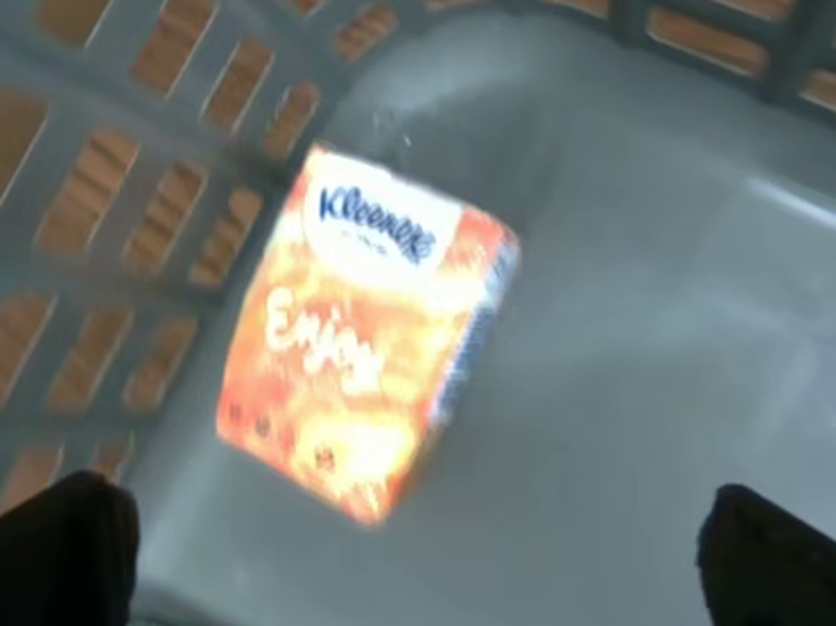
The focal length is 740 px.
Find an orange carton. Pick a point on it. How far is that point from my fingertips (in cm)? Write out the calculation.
Where the fingertips would meet: at (404, 517), depth ≈ 9.5 cm
Orange carton: at (387, 265), depth ≈ 17.1 cm
Forward = object depth − fingertip depth = 17.1 − 9.5 = 7.6 cm
Right of the fingertips ≈ -0.5 cm
Down from the fingertips ≈ -3.2 cm
Total distance = √(forward² + right² + down²) = √(7.6² + (-0.5)² + (-3.2)²) = 8.3 cm
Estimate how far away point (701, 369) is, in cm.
17.8
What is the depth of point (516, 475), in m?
0.19
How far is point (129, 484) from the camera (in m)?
0.20
